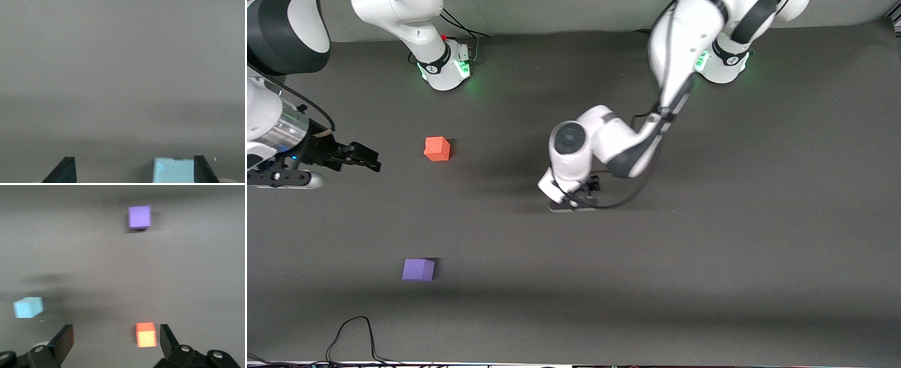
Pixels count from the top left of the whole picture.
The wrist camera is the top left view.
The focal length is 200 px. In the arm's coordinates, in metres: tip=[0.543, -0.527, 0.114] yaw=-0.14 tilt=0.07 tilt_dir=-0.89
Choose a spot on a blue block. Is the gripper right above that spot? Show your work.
Blue block: pixel (174, 182)
Spot straight below the gripper: (136, 129)
Gap right in the picture ≈ 0.045 m
Gap up in the picture ≈ -0.058 m
Picture right, in the arm's axes = (cos(yaw), sin(yaw)) = (cos(-0.14), sin(-0.14)) = (0.990, -0.140)
Picture up, in the arm's axes = (-sin(yaw), cos(yaw)) = (0.140, 0.990)
Move = gap right * picture right + gap up * picture up = 0.045 * (0.990, -0.140) + (-0.058) * (0.140, 0.990) = (0.036, -0.064) m
Target = tip + move = (0.543, -0.527) + (0.036, -0.064) = (0.579, -0.591) m
Distance to move = sqrt(0.036^2 + (-0.064)^2) = 0.073 m
Lined up (within 0.02 m)? 0.073 >= 0.02, so no
